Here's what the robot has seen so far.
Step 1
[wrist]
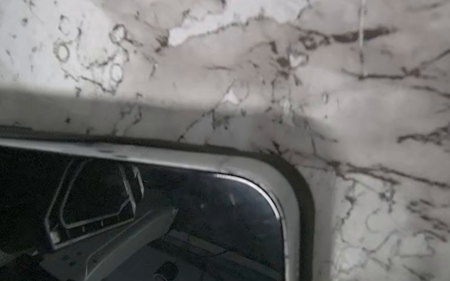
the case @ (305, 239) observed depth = 0.085 meters
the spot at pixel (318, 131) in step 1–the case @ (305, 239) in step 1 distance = 0.024 meters
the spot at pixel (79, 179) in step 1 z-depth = 0.117 meters
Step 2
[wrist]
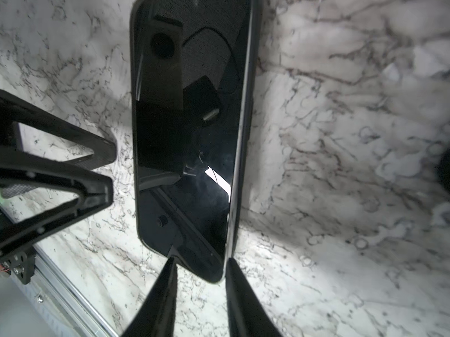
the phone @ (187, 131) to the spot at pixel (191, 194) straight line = 0.035 meters
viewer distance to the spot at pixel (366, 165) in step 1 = 0.083 meters
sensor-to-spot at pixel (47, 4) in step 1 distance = 0.127 meters
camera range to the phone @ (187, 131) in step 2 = 0.104 meters
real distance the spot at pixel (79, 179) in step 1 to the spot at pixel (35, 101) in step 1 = 0.034 meters
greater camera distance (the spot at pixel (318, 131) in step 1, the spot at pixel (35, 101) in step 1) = The spot at pixel (35, 101) in step 1
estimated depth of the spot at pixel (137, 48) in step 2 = 0.099 meters
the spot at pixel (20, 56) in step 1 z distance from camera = 0.136 meters
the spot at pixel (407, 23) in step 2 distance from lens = 0.077 meters
